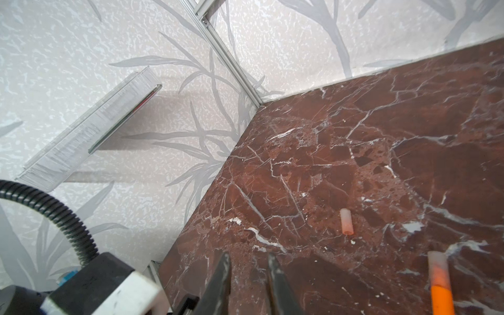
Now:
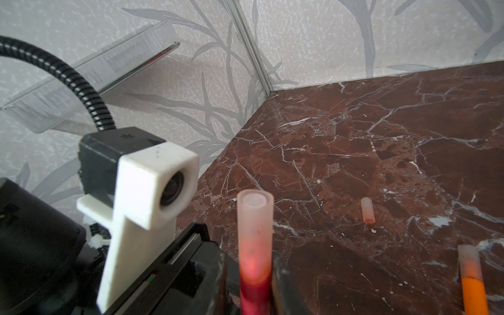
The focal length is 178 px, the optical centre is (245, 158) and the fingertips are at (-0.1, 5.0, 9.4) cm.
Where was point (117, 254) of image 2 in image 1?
out of view
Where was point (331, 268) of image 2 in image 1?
[315, 284]
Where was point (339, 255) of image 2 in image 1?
[323, 270]
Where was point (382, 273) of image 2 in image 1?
[361, 285]
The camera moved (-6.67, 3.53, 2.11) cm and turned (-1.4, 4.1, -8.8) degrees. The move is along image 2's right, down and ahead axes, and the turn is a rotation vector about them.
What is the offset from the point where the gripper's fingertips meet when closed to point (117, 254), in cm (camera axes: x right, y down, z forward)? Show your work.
Same point in image 1: out of view, so can't triangulate
Depth ≈ 8.3 cm
Right of the camera ≈ -6.0 cm
Down from the camera ≈ 4.2 cm
From the fingertips = (right, down, depth) - fingertips = (-6.0, 4.2, 8.3) - (-0.1, 5.0, 9.4) = (-5.9, -0.8, -1.1) cm
Between the fingers? no
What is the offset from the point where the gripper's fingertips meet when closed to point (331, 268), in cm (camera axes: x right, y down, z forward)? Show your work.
Same point in image 1: (315, 284)
Lens distortion: small
With the camera's turn undone = (315, 284) rotated by (1.4, -4.1, 8.8) degrees = (281, 283)
Parallax in x = 281 - 331 = -50 px
Pixels from centre = 281 - 245 = 36 px
Depth = (focal length · move right - pixels from centre · move ahead) / parallax = (178 · (-6.67) - 36 · 2.11) / (-50) = (-1187.26 - 75.96) / (-50) = -1263.22 / (-50) = 25.3 cm
Right of the camera ≈ 12.4 cm
Down from the camera ≈ 14.6 cm
From the fingertips = (right, down, depth) - fingertips = (12.4, 14.6, 25.3) - (-0.1, 5.0, 9.4) = (12.5, 9.6, 15.9) cm
Between the fingers? no
